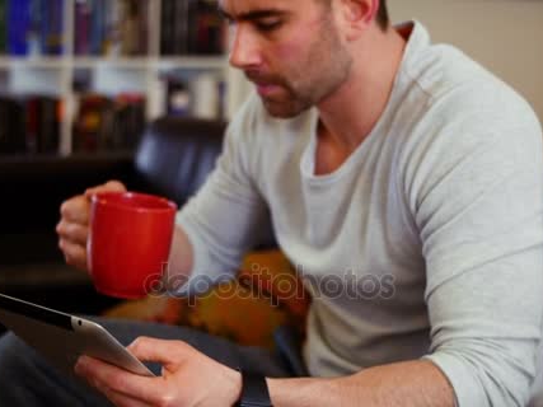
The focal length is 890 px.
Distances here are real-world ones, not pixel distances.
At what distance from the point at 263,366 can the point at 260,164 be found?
12.3 inches

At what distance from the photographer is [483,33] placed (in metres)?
2.67

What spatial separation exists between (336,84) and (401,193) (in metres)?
0.20

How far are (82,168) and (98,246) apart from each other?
1482 millimetres

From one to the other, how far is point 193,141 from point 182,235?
1.01 meters

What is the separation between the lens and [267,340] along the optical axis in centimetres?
159

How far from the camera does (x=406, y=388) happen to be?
90 cm

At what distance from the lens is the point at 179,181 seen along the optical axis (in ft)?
7.78

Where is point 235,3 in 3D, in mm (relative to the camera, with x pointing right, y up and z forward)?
(-47, 266, 1184)

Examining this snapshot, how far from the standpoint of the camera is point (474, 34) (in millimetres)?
2687

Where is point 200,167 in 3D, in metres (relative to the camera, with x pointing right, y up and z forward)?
(-0.19, 0.09, 2.32)

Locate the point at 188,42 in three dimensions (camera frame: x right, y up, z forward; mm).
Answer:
(-324, 630, 3490)

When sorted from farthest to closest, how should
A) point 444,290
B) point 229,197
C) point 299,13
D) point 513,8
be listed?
1. point 513,8
2. point 229,197
3. point 299,13
4. point 444,290

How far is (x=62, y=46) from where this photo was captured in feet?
11.5

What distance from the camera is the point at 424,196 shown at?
1038 mm

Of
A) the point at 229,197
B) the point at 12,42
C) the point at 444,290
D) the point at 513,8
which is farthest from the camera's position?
the point at 12,42

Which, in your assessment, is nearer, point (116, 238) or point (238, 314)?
point (116, 238)

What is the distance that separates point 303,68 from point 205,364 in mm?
506

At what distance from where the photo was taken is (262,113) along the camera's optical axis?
1401 millimetres

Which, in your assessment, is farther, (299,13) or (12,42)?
(12,42)

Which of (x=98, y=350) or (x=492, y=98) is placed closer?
(x=98, y=350)

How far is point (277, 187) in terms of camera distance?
136 centimetres

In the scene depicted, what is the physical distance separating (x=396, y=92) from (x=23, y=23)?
2.61 meters
